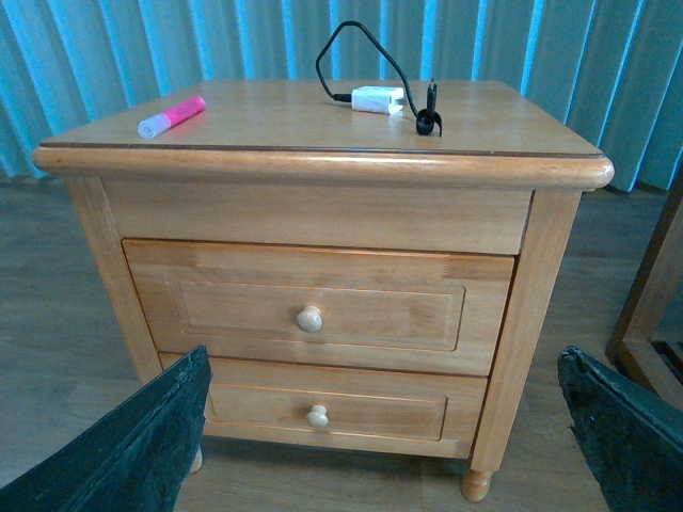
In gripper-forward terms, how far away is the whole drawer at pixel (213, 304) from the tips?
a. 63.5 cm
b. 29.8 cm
b
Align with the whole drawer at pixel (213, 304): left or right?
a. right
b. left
b
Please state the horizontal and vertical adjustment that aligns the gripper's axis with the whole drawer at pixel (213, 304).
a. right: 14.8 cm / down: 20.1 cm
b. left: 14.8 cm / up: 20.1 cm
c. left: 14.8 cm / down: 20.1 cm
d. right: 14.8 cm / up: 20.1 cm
c
